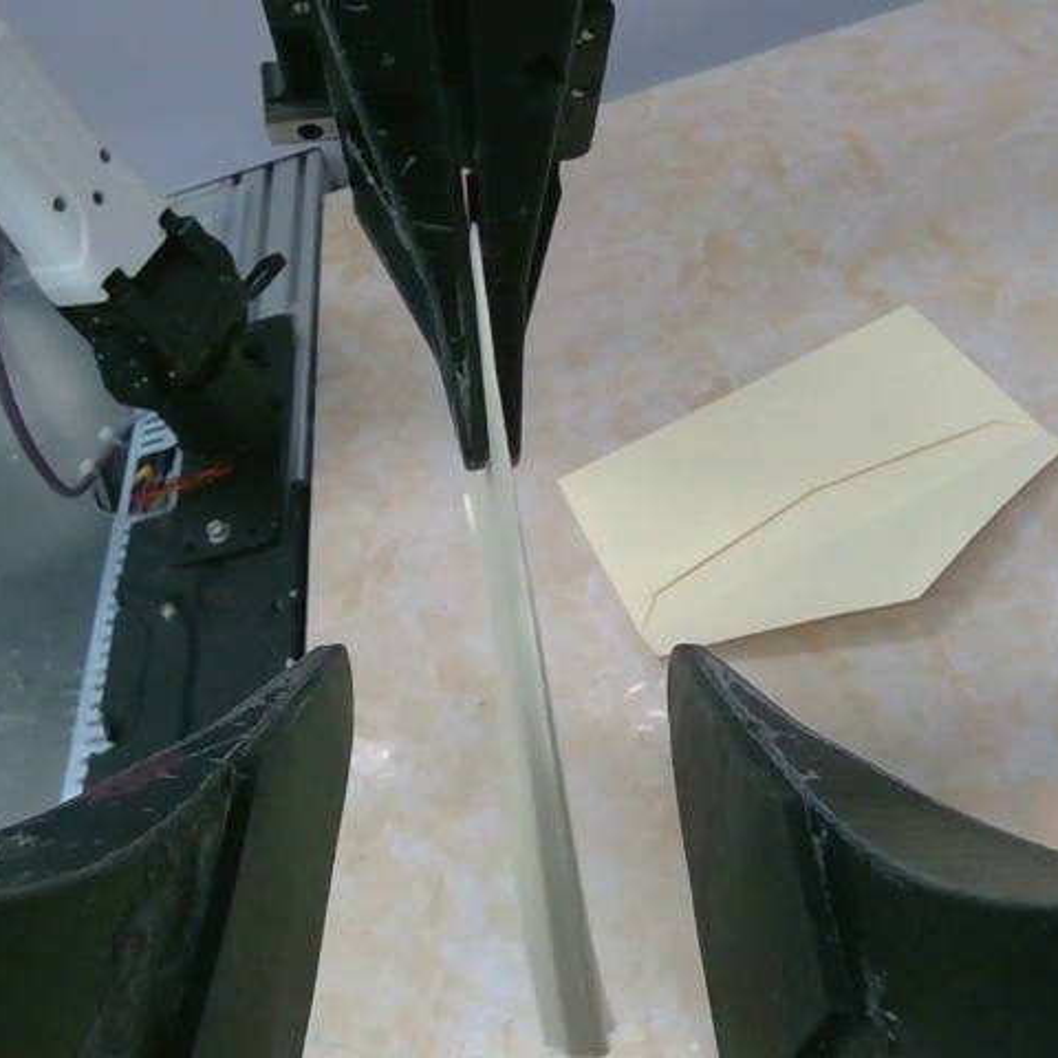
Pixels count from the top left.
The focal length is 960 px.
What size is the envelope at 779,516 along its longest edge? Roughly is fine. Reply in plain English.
About 9in, I think.

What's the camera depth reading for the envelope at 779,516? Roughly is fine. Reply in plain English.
Roughly 19in.

